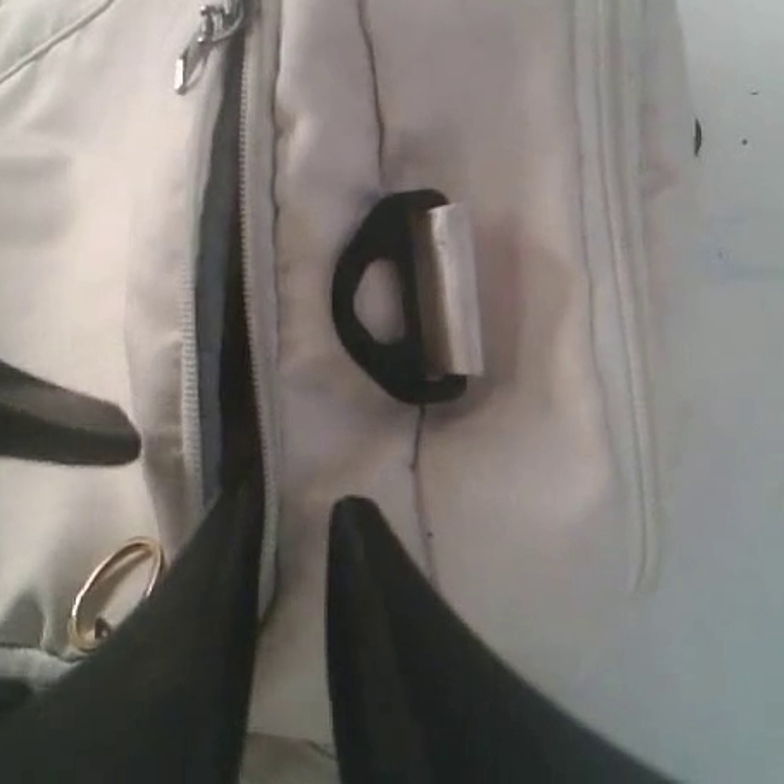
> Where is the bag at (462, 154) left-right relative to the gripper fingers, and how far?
1.6 in right, more or less.
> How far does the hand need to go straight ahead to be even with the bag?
Roughly 4.0 in.
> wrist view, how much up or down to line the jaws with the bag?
Just 1.7 in up.
